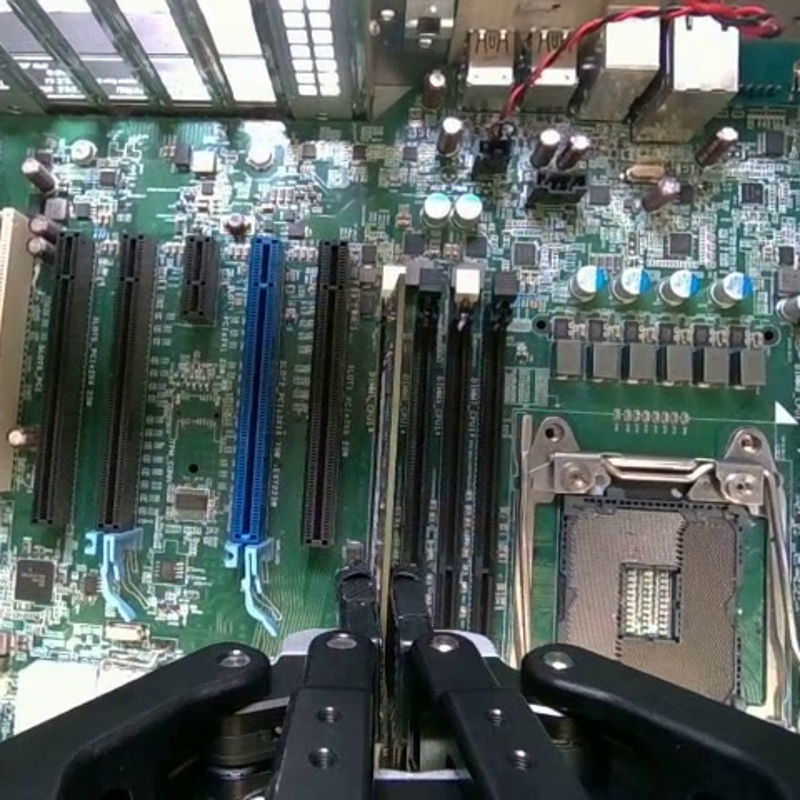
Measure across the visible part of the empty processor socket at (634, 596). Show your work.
True size ≈ 5.0 cm
Endpoints: (559, 591), (735, 603)
Size in pixels = √((735 - 559)² + (603 - 591)²) = 176 px
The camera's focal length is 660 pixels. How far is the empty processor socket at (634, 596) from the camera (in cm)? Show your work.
Depth = focal length · true size / size in pixels = 660 · 5.0 / 176 = 18.8 cm
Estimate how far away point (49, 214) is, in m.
0.209
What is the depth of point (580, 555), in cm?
18.9
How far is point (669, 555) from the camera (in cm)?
18.7
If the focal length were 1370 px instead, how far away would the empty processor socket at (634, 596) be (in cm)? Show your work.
Depth = focal length · true size / size in pixels = 1370 · 5.0 / 176 = 38.9 cm
